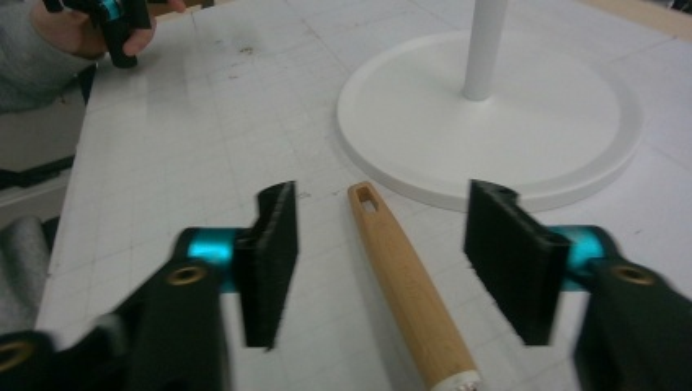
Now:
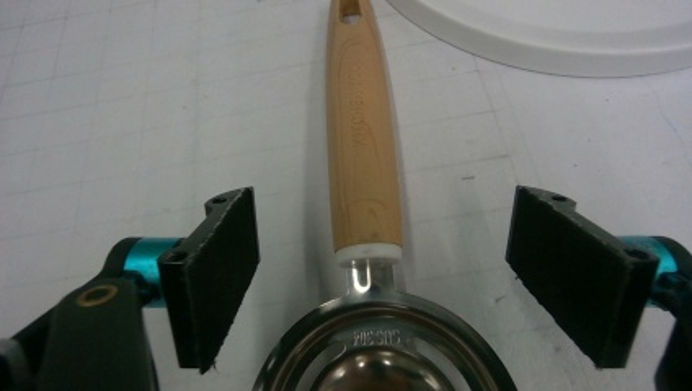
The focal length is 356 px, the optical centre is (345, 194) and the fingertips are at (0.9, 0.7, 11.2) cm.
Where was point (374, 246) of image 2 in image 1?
[460, 375]
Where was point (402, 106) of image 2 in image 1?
[425, 260]
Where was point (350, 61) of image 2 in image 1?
[385, 238]
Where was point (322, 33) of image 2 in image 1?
[348, 218]
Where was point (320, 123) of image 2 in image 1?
[369, 287]
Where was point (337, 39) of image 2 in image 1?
[368, 224]
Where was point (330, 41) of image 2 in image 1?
[361, 224]
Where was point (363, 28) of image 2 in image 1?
[383, 212]
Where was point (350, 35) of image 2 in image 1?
[376, 219]
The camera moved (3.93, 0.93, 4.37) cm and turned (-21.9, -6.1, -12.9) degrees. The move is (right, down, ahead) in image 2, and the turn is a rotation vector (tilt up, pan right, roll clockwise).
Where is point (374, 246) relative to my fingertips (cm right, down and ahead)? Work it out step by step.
Match in image 1: (460, 375)
Lens distortion: small
Corrected for the turn = (460, 375) rotated by (21.9, 6.1, 12.9) degrees = (461, 252)
Disparity in x = 461 − 374 = 87 px
Pixels from centre = 461 − 345 = 116 px
Depth = (focal length × move right − pixels from centre × move ahead) ÷ disparity = (356 × 3.93 − 116 × 4.37) ÷ 87 = (1399.08 − 506.92) ÷ 87 = 892.16 ÷ 87 = 10.3 cm
Right of the camera = (x − centre x) × depth ÷ focal length = (374 − 345) × 10.3 ÷ 356 = 0.8 cm
Down from the camera = (y − centre y) × depth ÷ focal length = (246 − 194) × 10.3 ÷ 356 = 1.5 cm
From the fingertips = (right, down, depth) − fingertips = (0.8, 1.5, 10.3) − (0.9, 0.7, 11.2) = (-0.1, 0.8, -0.9) cm
Between the fingers? yes
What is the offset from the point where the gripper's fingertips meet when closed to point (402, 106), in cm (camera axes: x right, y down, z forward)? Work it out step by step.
Match in image 1: (425, 260)
Lens distortion: small
Corrected for the turn = (425, 260) rotated by (21.9, 6.1, 12.9) degrees = (464, 144)
Disparity in x = 464 − 402 = 62 px
Pixels from centre = 464 − 345 = 119 px
Depth = (focal length × move right − pixels from centre × move ahead) ÷ disparity = (356 × 3.93 − 119 × 4.37) ÷ 62 = (1399.08 − 520.03) ÷ 62 = 879.05 ÷ 62 = 14.2 cm
Right of the camera = (x − centre x) × depth ÷ focal length = (402 − 345) × 14.2 ÷ 356 = 2.3 cm
Down from the camera = (y − centre y) × depth ÷ focal length = (106 − 194) × 14.2 ÷ 356 = -3.5 cm
From the fingertips = (right, down, depth) − fingertips = (2.3, -3.5, 14.2) − (0.9, 0.7, 11.2) = (1.4, -4.2, 3.0) cm
Between the fingers? no
